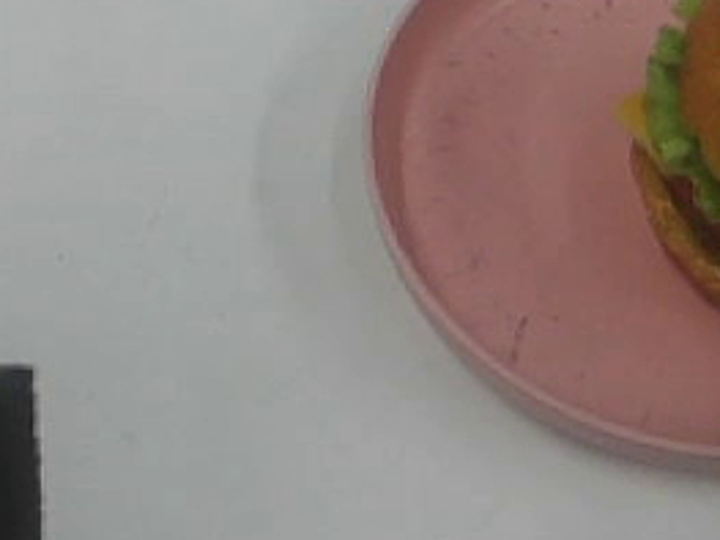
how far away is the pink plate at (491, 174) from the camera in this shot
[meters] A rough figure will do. About 0.44 m from the camera.
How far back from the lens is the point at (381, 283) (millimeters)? Around 432 mm.
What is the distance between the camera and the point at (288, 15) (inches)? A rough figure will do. Depth: 19 in.
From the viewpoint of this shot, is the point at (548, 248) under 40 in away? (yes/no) yes
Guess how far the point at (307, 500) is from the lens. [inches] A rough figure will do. Roughly 16 in.
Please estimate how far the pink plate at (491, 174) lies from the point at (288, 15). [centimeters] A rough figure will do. approx 11 cm
